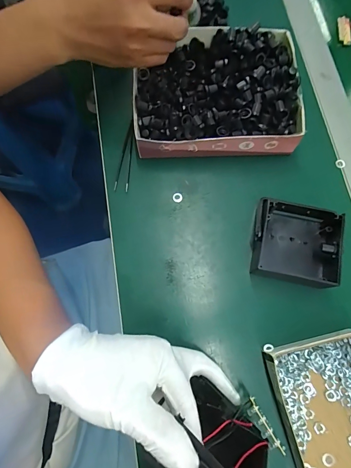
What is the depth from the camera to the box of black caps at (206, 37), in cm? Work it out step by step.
Edges: (132, 91), (302, 92)
True span across the view ≈ 21.7 cm
Span in the image = √((302 - 132)² + (92 - 91)²) = 170 px
Focal length ≈ 300 px
Distance = focal length × true span / span in the image = 300 × 21.7 / 170 = 38.3 cm
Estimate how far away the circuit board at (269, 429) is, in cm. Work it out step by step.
Edges: (249, 397), (284, 456)
True span across the view ≈ 6.1 cm
Span in the image = √((284 - 249)² + (456 - 397)²) = 69 px
Distance = focal length × true span / span in the image = 300 × 6.1 / 69 = 26.5 cm
